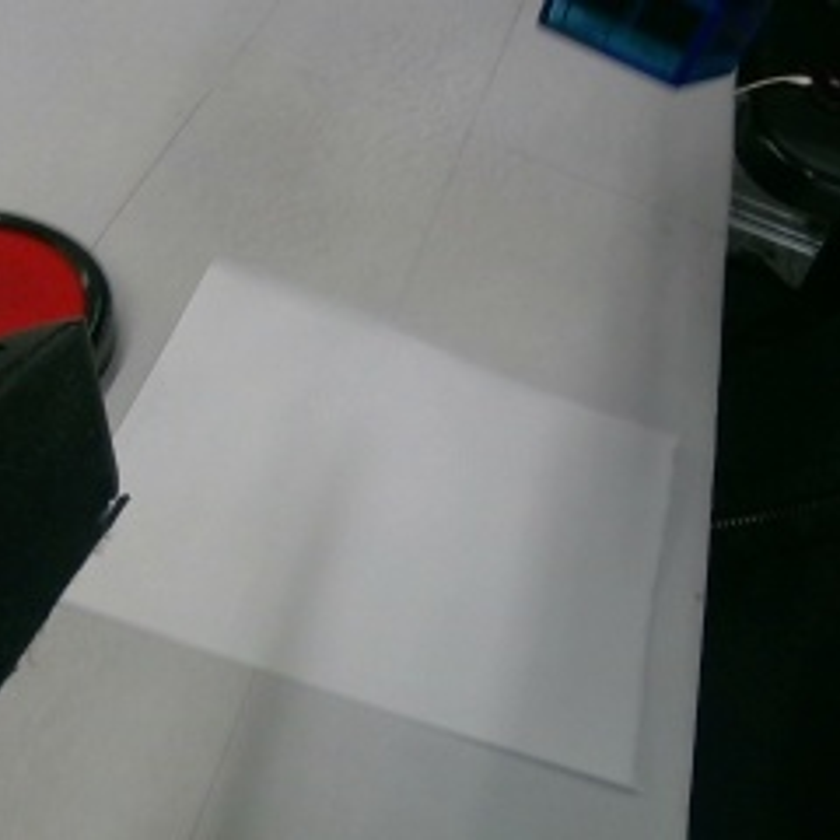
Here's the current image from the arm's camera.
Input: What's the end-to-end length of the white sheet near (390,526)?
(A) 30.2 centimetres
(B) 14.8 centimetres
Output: (B)
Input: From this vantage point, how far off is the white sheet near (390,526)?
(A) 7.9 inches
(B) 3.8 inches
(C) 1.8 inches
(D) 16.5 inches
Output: (A)
